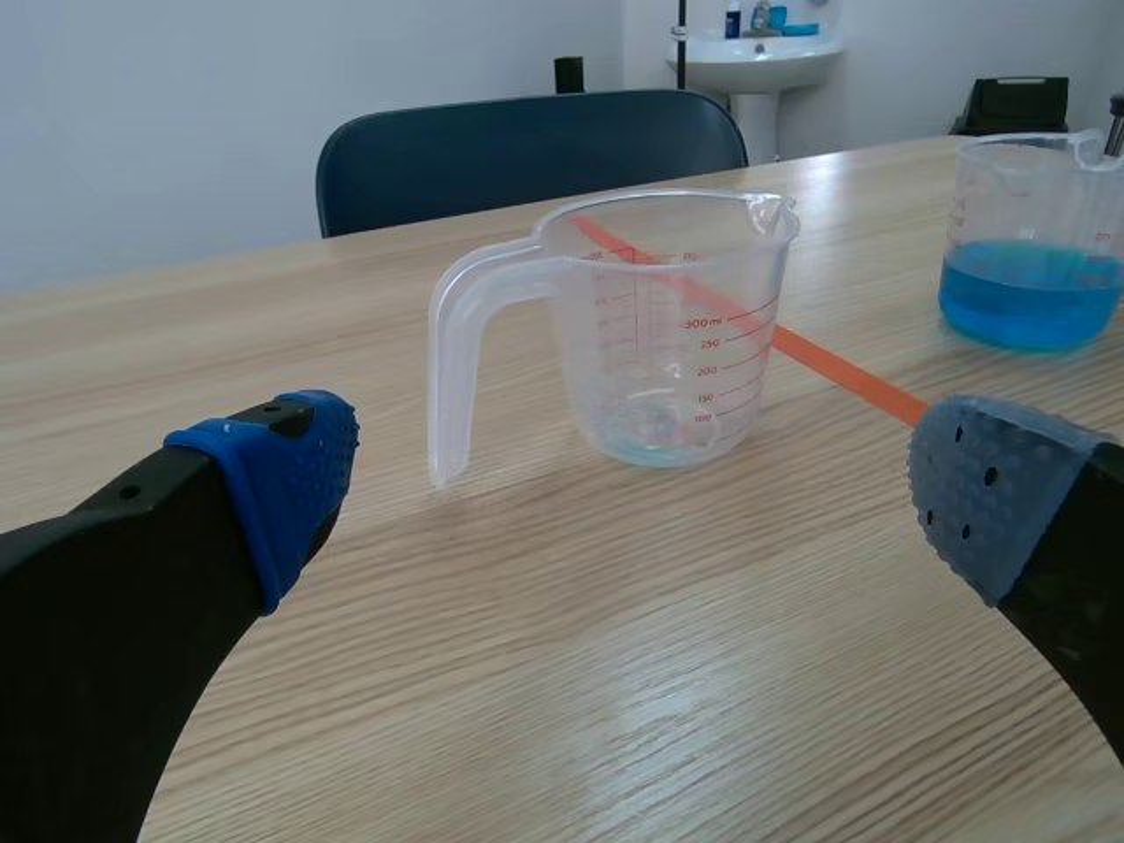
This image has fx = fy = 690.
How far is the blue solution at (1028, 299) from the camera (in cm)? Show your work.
Real size ≈ 5.2 cm
Endpoints: (1018, 349), (1040, 242)
Size in pixels = √((1040 - 1018)² + (349 - 242)²) = 109 px
Distance from the camera = focal length · real size / size in pixels = 690 · 5.2 / 109 = 32.9 cm
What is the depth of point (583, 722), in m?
0.179
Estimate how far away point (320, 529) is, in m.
0.103
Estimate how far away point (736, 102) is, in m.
2.226
